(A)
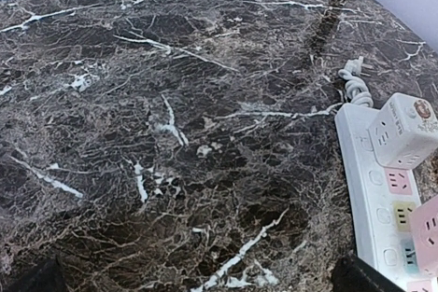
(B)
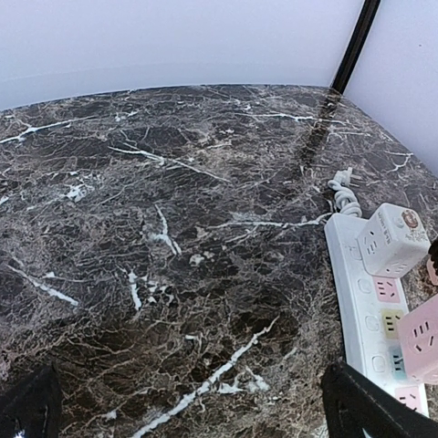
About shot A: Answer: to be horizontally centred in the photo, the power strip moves left.
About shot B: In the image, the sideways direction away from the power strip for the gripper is left.
